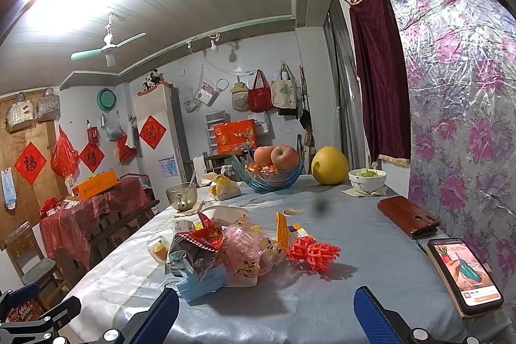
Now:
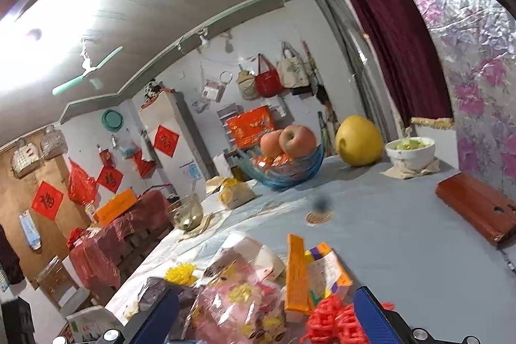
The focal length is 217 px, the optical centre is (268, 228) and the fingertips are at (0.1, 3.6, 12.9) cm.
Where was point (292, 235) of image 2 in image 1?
[279, 213]
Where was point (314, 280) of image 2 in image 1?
[291, 240]
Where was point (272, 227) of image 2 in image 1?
[258, 214]
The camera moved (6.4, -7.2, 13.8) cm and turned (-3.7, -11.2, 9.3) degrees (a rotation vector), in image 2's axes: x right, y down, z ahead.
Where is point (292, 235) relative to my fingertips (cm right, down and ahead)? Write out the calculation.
Match in image 1: (279, 213)
Lens distortion: small
With the camera's turn undone = (279, 213) rotated by (3.7, 11.2, -9.3) degrees = (319, 193)
Shift in y = 193 - 235 = -42 px
Pixels from centre = 193 - 228 = -35 px
Depth = (focal length × move down - pixels from centre × move ahead) / shift = (217 × (-7.2) - (-35) × 13.8) / (-42) = (-1562.4 - (-483)) / (-42) = -1079.4 / (-42) = 25.7 cm
Right of the camera = (x - centre x) × depth / focal length = (292 - 268) × 25.7 / 217 = 2.8 cm
Down from the camera = (y - centre y) × depth / focal length = (235 - 228) × 25.7 / 217 = 0.8 cm
From the fingertips = (right, down, depth) - fingertips = (2.8, 0.8, 25.7) - (0.1, 3.6, 12.9) = (2.7, -2.8, 12.8) cm
Is that point where the fingertips would close? no
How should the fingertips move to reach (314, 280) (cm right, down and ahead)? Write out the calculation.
Match in image 1: (291, 240)
Lens distortion: small
With the camera's turn undone = (291, 240) rotated by (3.7, 11.2, -9.3) degrees = (336, 219)
Shift in y = 219 - 280 = -61 px
Pixels from centre = 219 - 228 = -9 px
Depth = (focal length × move down - pixels from centre × move ahead) / shift = (217 × (-7.2) - (-9) × 13.8) / (-61) = (-1562.4 - (-124.2)) / (-61) = -1438.2 / (-61) = 23.6 cm
Right of the camera ≈ 5.2 cm
Down from the camera ≈ 5.9 cm
From the fingertips = (right, down, depth) - fingertips = (5.2, 5.9, 23.6) - (0.1, 3.6, 12.9) = (5.1, 2.3, 10.7) cm
Is that point where the fingertips would close? no
